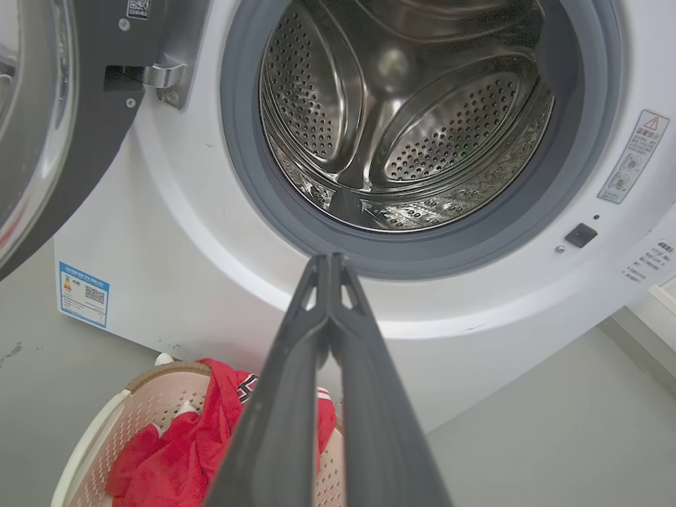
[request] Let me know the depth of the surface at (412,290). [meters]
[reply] The surface at (412,290) sits about 0.422 meters away.
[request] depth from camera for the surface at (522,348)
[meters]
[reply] About 0.430 meters.
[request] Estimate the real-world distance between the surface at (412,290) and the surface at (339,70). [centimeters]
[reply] Somewhere around 47.2 centimeters.
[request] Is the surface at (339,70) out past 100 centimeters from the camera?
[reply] Nope.
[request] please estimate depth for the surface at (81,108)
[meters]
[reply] The surface at (81,108) sits about 0.231 meters away.
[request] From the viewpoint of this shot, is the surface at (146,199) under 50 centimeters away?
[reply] Yep.
